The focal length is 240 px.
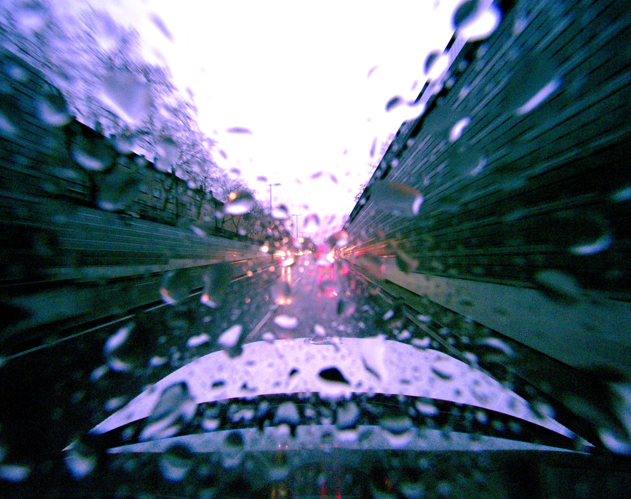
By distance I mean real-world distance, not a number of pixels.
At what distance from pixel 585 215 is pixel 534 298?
3.81 feet

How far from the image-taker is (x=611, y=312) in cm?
229

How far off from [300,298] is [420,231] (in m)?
4.18

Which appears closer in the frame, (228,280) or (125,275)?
(228,280)

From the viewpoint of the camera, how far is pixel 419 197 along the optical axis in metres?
6.89

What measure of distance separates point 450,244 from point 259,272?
1380 cm

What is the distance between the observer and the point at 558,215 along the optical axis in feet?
9.30

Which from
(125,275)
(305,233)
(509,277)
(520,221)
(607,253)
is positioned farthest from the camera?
(305,233)

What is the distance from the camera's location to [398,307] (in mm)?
6308

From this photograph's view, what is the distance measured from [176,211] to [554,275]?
171ft

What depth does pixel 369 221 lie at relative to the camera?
14.2 metres

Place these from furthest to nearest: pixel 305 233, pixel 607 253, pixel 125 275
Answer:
pixel 305 233, pixel 125 275, pixel 607 253

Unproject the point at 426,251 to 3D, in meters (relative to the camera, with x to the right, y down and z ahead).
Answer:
(2.93, 0.09, 6.49)

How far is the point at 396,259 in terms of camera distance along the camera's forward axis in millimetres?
9096

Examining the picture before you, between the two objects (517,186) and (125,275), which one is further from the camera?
(125,275)

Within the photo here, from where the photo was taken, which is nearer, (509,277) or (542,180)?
(542,180)

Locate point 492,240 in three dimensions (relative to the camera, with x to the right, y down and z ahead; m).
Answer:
(2.87, -0.12, 3.93)

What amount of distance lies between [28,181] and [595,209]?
860 cm

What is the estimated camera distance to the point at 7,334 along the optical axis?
12.9 ft

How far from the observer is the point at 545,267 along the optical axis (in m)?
3.00

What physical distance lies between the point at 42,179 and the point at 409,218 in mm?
8920

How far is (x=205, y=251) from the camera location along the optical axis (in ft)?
92.0

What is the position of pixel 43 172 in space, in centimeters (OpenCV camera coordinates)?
(-548, -148, 467)
